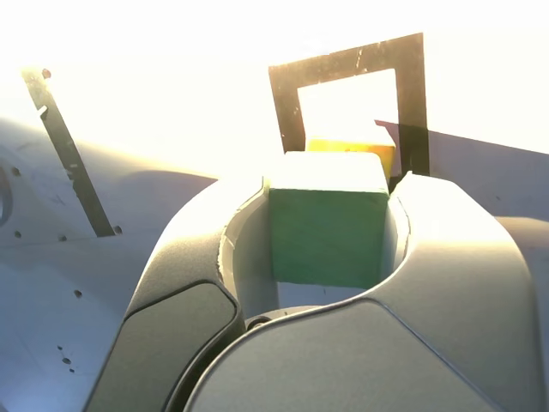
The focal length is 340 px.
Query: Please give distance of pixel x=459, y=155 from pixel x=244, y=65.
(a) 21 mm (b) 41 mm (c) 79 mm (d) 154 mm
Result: d
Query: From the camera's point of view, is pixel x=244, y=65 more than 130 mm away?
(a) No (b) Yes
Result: b
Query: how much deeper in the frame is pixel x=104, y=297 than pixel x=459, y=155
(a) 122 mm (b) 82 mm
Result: a
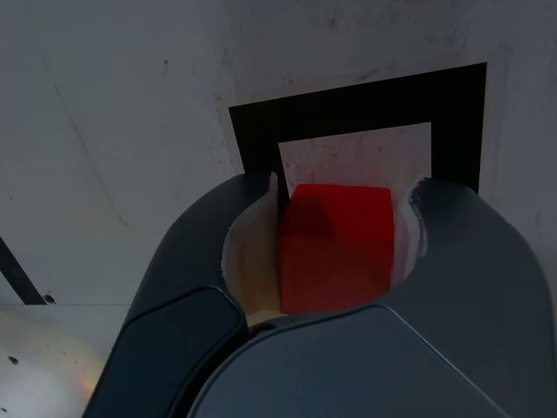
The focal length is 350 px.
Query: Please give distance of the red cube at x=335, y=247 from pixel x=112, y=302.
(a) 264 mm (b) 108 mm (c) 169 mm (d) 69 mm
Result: c
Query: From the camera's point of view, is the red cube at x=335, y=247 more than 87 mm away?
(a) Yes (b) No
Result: a
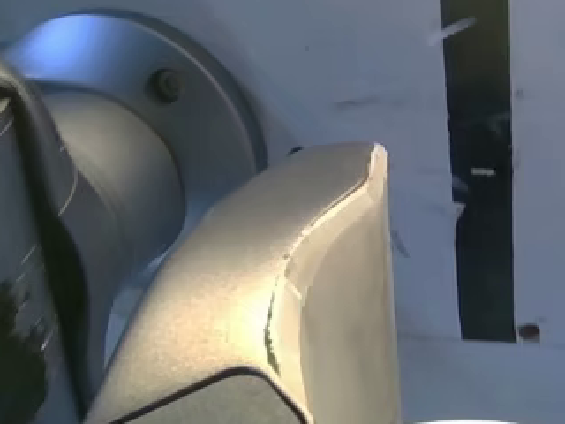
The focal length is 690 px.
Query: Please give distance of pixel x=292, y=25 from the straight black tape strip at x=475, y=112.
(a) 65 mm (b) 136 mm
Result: a
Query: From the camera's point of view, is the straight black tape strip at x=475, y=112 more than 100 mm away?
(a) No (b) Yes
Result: b
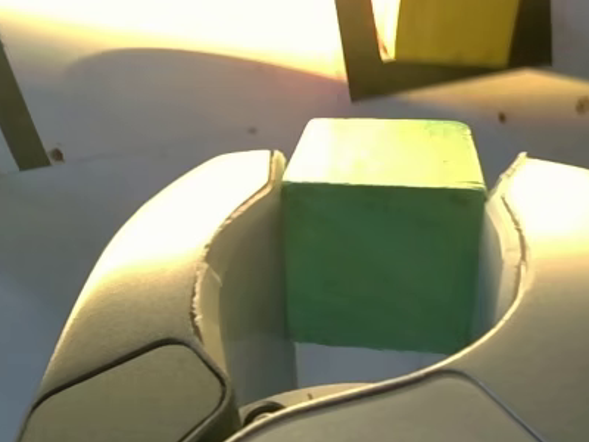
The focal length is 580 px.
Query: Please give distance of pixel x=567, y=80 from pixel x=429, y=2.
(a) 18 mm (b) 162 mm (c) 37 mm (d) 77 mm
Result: d
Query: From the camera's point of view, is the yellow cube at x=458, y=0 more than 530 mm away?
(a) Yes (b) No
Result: b
